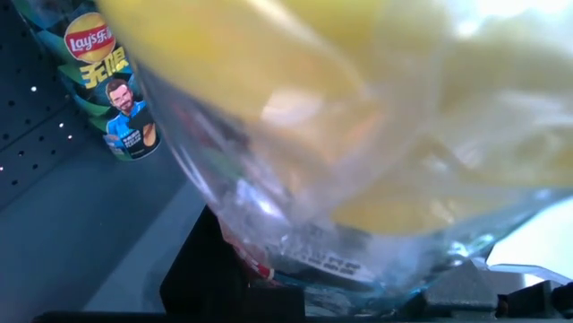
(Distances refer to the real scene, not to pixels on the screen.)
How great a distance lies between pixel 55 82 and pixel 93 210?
14.9cm

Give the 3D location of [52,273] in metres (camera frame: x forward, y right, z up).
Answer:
(0.276, -0.215, -0.099)

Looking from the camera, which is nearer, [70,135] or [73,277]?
[73,277]

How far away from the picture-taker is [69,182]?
339 mm

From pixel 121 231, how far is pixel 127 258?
0.032m

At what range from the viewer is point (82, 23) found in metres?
0.242

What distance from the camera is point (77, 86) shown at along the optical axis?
275 mm

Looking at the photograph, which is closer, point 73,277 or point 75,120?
point 73,277

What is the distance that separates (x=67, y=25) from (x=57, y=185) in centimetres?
18.6

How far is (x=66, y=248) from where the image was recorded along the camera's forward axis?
292 millimetres

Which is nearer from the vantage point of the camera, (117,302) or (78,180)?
(117,302)

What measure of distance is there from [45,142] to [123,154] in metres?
0.082

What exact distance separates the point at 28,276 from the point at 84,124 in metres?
0.189

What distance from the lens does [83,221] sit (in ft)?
1.020

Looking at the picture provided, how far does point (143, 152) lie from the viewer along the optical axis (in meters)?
0.367

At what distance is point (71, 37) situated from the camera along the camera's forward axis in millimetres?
243

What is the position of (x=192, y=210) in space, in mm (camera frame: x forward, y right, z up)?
(330, -101, -48)

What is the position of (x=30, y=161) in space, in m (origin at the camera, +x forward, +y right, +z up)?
(0.330, -0.281, 0.006)

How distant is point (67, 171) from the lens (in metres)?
0.348

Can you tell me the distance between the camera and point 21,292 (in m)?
0.265

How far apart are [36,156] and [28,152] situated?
1.0cm
